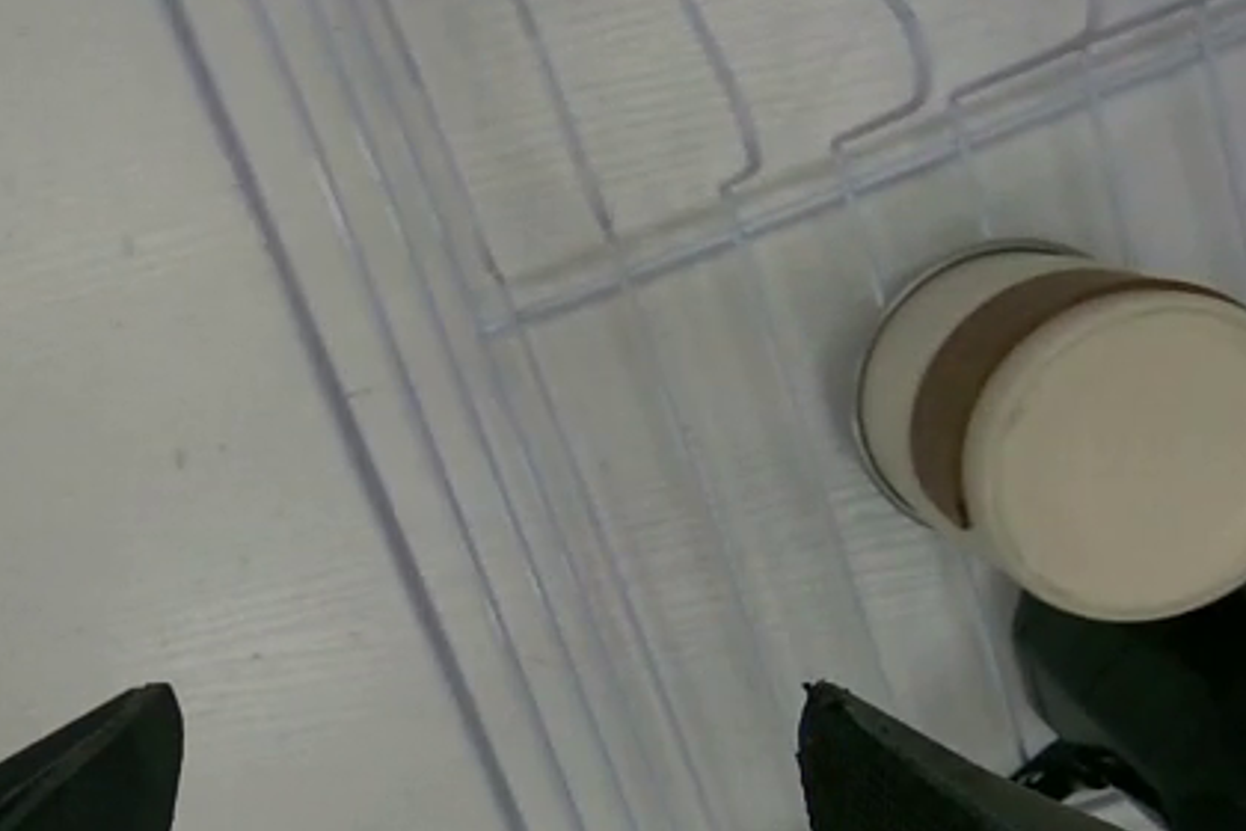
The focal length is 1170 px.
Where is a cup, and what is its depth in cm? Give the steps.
Pixel: (1105, 425)
Opposite edges: (1012, 577), (1160, 280)
Size in the image = sqrt((1160 - 1012)^2 + (577 - 280)^2) = 332 px
Actual size ≈ 6.2 cm
Distance = focal length * actual size / size in the image = 1170 * 6.2 / 332 = 21.8 cm
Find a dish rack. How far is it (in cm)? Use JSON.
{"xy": [603, 111], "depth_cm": 31.9}
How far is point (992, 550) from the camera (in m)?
0.234
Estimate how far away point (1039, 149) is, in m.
0.306
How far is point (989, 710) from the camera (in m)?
0.348
